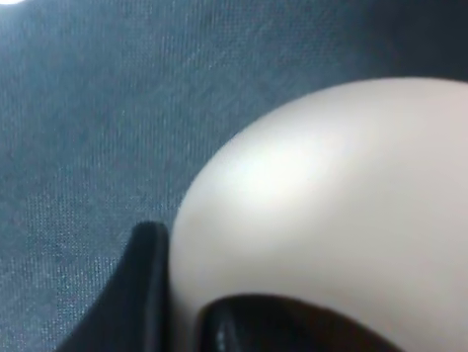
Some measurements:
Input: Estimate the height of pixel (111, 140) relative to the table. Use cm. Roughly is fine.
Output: 0
